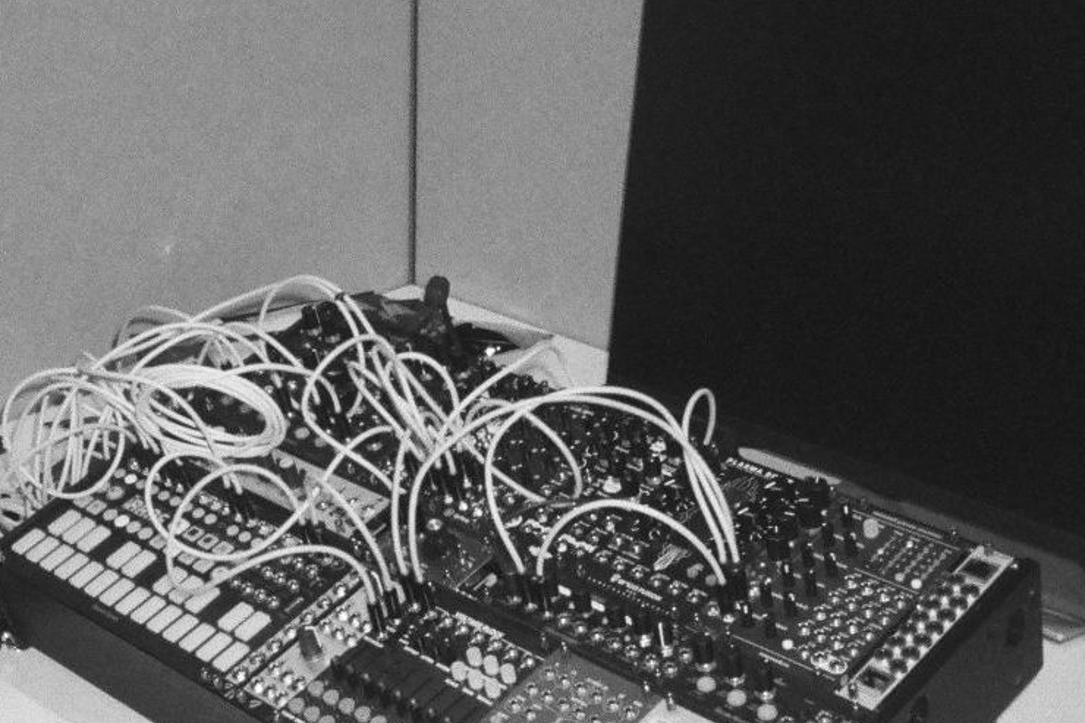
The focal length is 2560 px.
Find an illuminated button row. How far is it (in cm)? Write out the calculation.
Pixel: (145, 602)
Edges: (22, 536), (248, 647)
Apparent span = sqrt((248 - 22)**2 + (647 - 536)**2) = 252 px
Actual span ~ 20.0 cm
Distance = focal length * actual span / apparent span = 2560 * 20.0 / 252 = 203.2 cm
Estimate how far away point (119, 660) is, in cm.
204.0
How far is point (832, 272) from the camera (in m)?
2.159
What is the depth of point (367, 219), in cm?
270.7
